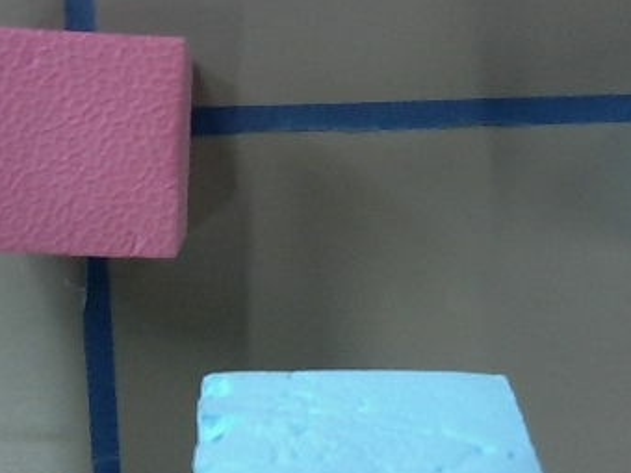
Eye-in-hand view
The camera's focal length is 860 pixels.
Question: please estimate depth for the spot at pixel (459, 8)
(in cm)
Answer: 30 cm.

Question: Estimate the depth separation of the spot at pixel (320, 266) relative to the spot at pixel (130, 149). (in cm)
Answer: 7 cm.

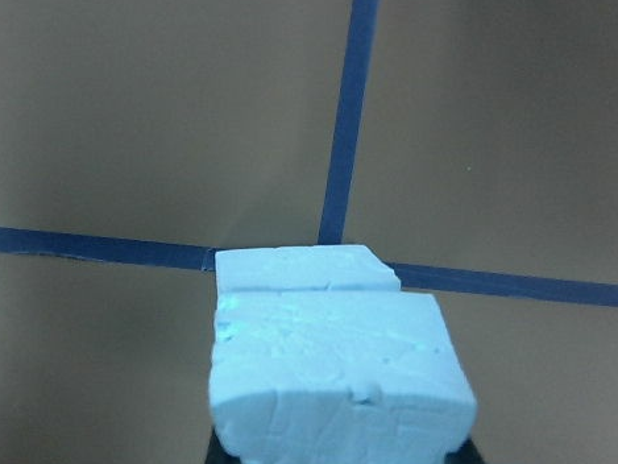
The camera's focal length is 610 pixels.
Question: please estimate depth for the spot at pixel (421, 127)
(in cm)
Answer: 25 cm.

